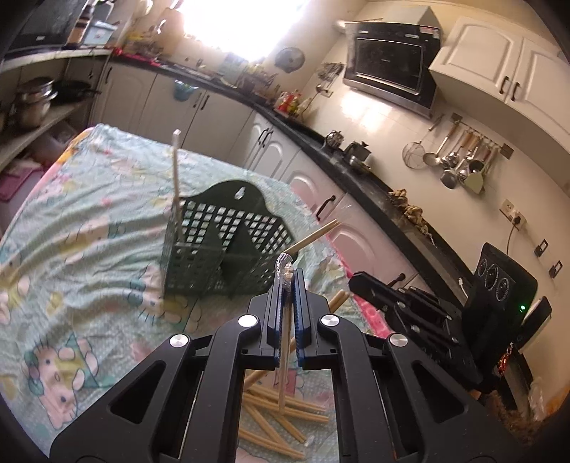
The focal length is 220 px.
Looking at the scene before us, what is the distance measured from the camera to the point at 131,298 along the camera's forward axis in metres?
0.221

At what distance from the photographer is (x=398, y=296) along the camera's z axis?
157 millimetres

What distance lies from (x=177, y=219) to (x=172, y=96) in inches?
59.97

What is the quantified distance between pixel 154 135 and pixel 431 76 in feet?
6.286

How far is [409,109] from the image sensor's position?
1.063 meters

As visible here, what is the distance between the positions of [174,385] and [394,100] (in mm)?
1591

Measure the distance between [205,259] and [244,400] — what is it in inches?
7.19

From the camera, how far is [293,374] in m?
0.266

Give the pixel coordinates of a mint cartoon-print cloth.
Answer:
[82, 249]

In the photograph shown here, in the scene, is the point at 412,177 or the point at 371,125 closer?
the point at 412,177

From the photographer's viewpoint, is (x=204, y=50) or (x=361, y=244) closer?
(x=361, y=244)

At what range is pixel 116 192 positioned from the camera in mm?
333

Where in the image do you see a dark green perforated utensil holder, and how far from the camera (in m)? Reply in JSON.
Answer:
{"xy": [221, 249], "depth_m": 0.246}

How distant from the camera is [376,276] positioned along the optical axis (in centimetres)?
63.5

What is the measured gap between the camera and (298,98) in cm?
182.1

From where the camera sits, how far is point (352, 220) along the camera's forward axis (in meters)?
0.738

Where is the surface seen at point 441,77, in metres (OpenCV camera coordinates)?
(0.789, -0.756, 0.692)

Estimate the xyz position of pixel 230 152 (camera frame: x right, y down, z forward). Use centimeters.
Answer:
(-45.6, -62.6, 174.8)
